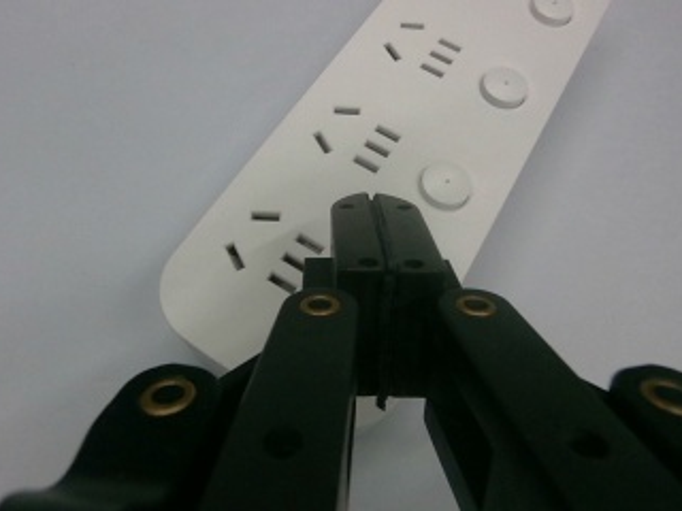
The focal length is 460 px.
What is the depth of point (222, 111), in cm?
17.6
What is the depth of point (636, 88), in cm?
19.1
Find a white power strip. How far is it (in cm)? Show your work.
Pixel: (416, 122)
Edges: (306, 96), (482, 241)
Apparent span = √((482 - 306)² + (241 - 96)²) = 228 px
True span ≈ 6.9 cm
Distance from the camera = focal length × true span / apparent span = 460 × 6.9 / 228 = 13.9 cm
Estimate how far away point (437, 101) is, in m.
0.145
